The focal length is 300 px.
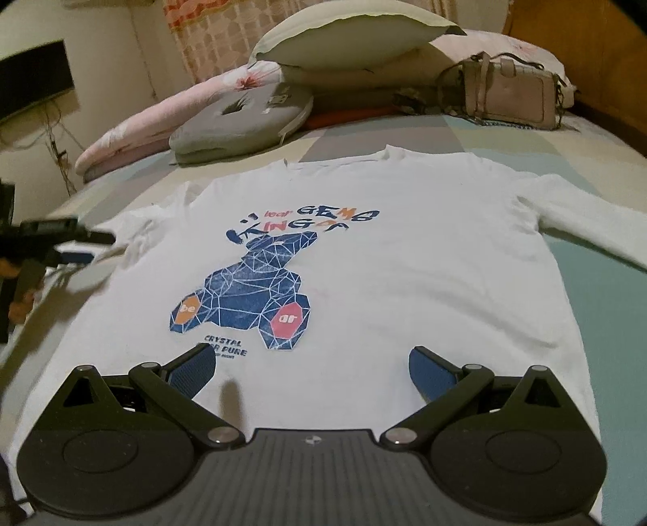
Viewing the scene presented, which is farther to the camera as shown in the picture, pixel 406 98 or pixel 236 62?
pixel 236 62

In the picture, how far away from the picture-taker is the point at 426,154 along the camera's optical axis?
0.344 m

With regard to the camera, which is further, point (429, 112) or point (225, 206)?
point (429, 112)

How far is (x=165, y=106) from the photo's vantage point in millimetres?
790

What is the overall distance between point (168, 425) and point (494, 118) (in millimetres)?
670

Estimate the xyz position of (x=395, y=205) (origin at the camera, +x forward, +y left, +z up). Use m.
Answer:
(0.261, -0.075, 0.066)

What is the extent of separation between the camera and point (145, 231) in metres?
0.331

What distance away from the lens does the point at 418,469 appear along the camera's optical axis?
4.5 centimetres

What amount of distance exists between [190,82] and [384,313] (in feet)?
9.762

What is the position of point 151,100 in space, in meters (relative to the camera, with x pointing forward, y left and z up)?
(2.044, 1.425, 1.570)

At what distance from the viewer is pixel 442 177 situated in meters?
0.287

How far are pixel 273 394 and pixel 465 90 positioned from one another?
0.648 m

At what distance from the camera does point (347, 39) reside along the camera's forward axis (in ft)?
1.513

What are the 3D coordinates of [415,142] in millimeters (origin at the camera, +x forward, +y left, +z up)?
(403, -155, 204)

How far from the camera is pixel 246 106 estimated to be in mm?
611

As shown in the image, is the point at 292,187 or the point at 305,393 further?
the point at 292,187

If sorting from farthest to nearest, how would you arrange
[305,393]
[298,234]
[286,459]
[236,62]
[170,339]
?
[236,62]
[298,234]
[170,339]
[305,393]
[286,459]

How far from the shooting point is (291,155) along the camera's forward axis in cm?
45.8

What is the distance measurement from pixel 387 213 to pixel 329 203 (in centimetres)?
6.5

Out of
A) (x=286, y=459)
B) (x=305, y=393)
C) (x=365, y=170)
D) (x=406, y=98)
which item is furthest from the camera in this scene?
(x=406, y=98)

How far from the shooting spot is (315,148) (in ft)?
1.511

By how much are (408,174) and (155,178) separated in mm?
574

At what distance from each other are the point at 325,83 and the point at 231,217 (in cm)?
51.9
